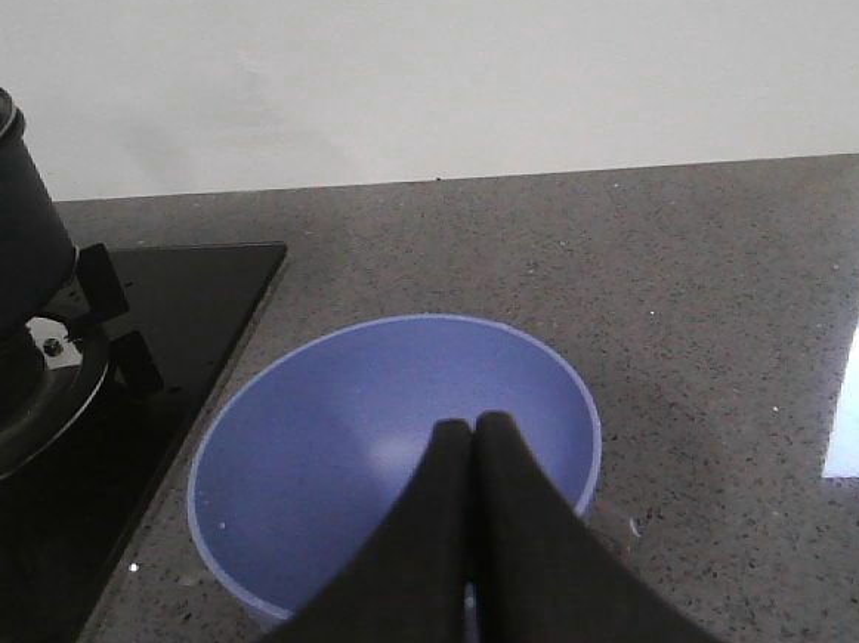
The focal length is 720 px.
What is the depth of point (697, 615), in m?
0.276
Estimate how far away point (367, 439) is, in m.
0.327
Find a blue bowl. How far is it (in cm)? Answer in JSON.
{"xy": [306, 458], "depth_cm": 30.7}
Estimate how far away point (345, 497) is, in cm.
31.7
